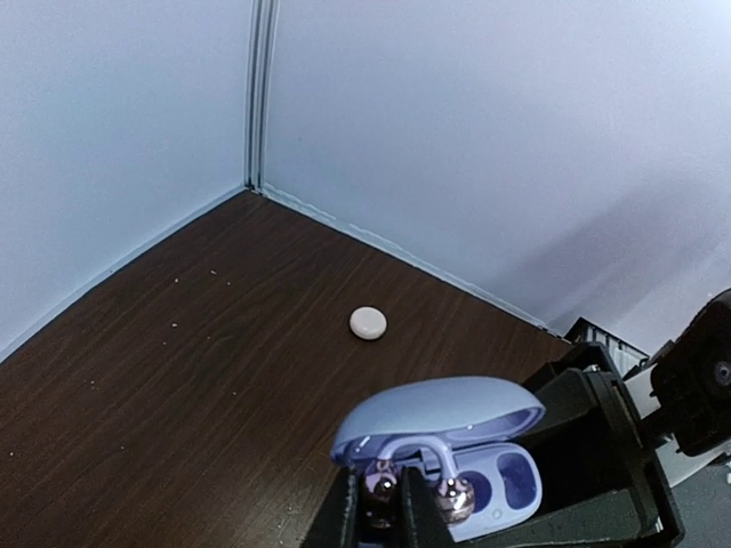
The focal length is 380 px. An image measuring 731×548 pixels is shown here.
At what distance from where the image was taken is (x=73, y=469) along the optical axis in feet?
0.969

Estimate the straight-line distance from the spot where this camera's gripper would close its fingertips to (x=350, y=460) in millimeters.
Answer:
11

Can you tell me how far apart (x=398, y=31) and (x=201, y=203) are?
0.468 meters

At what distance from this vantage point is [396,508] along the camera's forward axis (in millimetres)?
80

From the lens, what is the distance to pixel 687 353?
0.088 metres

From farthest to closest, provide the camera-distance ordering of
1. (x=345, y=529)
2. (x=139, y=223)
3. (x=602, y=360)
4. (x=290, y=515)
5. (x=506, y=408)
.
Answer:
(x=139, y=223)
(x=290, y=515)
(x=602, y=360)
(x=506, y=408)
(x=345, y=529)

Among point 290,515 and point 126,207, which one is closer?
point 290,515

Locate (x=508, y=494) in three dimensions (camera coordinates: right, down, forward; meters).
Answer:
(0.041, 0.064, 0.102)

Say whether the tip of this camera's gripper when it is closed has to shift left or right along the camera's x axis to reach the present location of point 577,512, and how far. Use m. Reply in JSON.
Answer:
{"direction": "right", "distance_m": 0.067}

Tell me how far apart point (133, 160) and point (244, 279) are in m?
0.259

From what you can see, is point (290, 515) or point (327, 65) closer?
point (290, 515)

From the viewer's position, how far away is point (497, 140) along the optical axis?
52.6cm

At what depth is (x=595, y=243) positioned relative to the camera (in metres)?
0.537

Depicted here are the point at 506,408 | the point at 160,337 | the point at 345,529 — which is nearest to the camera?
the point at 345,529

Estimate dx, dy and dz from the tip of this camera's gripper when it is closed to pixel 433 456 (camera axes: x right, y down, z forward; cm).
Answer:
(1.5, -0.7, 0.3)

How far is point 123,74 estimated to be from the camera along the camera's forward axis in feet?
1.296

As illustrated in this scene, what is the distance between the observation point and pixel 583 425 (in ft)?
0.432

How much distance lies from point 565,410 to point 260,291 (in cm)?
48.0

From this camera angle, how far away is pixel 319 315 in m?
0.528

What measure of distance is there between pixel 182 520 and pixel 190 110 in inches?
23.09

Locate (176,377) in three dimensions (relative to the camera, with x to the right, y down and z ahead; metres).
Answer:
(-0.239, 0.110, 0.413)

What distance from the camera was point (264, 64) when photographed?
24.00 inches

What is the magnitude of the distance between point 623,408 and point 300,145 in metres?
0.691

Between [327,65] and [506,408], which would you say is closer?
[506,408]

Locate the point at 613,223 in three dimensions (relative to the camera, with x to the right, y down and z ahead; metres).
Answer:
(0.363, -0.096, 0.505)

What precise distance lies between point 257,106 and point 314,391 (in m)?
0.542

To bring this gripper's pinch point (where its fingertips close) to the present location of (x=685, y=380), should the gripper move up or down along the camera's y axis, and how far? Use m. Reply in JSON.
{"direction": "up", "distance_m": 0.024}
